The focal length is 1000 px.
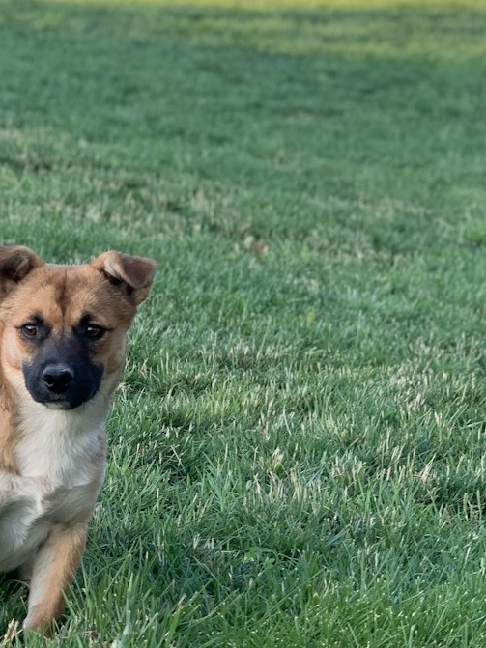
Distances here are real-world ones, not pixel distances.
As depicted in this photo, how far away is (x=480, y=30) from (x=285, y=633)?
36.7 meters

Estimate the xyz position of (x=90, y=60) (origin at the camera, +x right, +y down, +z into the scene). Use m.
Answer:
(-4.09, -7.04, 26.63)

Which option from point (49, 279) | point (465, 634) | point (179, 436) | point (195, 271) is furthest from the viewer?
point (195, 271)

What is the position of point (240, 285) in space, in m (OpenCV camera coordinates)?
(-0.03, -0.34, 8.74)

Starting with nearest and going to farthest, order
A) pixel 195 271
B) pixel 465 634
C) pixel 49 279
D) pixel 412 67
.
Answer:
pixel 465 634 → pixel 49 279 → pixel 195 271 → pixel 412 67

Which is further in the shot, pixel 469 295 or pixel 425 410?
pixel 469 295

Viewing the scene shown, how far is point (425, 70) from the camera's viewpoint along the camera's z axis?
3156 centimetres

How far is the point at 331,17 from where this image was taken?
127 ft

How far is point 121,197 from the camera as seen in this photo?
12.0 metres

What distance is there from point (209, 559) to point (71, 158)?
10394 mm

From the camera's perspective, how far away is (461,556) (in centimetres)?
434

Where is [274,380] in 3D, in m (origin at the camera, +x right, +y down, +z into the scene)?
(0.20, 0.36, 6.42)

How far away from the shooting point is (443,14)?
130 feet

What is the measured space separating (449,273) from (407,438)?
541cm

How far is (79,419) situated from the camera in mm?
3863

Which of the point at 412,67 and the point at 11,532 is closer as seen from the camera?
the point at 11,532

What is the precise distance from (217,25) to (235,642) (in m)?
33.2

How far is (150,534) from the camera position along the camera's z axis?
4277mm

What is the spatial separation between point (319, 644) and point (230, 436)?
6.89 feet

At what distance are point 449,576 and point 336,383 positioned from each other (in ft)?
8.40

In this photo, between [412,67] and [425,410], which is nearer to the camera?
[425,410]

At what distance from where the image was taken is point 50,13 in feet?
112

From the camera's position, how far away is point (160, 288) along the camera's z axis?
822cm
